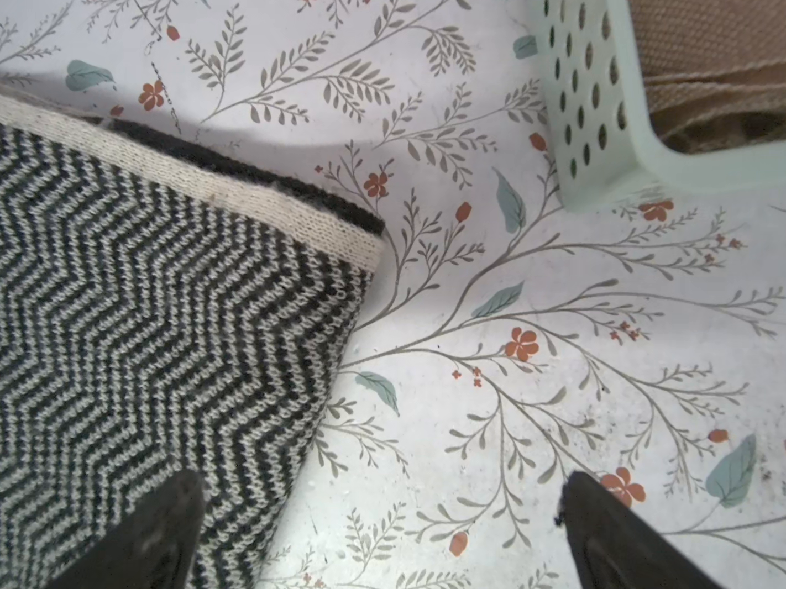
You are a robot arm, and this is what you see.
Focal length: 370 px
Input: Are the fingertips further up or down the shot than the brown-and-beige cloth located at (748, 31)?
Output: down
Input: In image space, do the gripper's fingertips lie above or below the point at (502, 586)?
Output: above
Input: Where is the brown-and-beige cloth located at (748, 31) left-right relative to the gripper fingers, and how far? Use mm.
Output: right by 110 millimetres
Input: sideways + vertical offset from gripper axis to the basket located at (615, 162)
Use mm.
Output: right by 78 millimetres; up by 66 millimetres
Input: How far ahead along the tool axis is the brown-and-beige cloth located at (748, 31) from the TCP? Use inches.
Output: around 2.8 inches
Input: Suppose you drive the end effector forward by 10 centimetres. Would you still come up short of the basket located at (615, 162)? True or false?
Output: false
